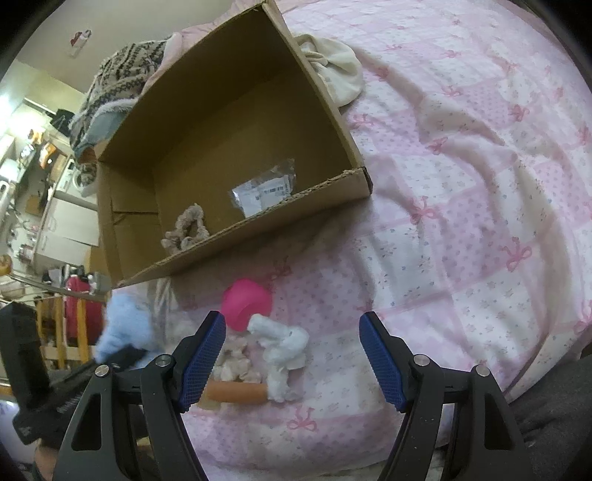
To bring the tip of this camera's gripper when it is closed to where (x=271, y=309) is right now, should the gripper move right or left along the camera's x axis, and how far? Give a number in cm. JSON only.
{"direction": "left", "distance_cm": 2.1}

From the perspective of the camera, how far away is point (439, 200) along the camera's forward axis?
0.145 meters

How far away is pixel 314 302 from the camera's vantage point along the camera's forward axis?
0.178m

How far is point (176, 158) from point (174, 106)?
0.091 meters

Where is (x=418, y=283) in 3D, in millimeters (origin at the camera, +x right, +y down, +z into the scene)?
(87, 19, 141)

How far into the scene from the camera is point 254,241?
22.4cm

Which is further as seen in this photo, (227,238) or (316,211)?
(316,211)

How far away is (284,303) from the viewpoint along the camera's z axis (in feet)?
0.634

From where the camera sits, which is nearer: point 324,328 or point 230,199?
point 324,328

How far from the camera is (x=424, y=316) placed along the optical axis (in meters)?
0.135

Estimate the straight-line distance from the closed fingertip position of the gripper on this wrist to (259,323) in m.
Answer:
0.031

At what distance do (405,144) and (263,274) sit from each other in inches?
7.42

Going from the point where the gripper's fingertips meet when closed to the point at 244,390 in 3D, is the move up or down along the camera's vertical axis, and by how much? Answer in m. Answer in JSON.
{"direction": "down", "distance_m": 0.070}

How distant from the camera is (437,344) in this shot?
0.122m

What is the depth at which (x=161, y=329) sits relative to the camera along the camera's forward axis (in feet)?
0.873

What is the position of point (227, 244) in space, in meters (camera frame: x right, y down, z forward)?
(-0.055, -0.010, 0.185)

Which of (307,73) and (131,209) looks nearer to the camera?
(307,73)

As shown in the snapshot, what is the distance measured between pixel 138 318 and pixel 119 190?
18.6cm

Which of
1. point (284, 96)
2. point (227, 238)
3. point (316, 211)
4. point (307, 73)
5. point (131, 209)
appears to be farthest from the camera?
point (131, 209)

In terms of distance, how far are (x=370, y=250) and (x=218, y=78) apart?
0.233 metres

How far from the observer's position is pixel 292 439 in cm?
13.3

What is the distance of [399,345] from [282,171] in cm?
18.4

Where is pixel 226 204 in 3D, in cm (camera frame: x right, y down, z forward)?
(-7.5, -5.9, 24.1)

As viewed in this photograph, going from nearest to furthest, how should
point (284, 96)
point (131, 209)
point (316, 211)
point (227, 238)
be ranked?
point (227, 238) → point (316, 211) → point (284, 96) → point (131, 209)

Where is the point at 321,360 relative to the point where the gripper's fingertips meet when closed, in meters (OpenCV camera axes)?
(0.020, 0.043, 0.031)

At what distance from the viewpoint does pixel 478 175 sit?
13.0 centimetres

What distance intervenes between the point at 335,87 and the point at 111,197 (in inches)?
12.26
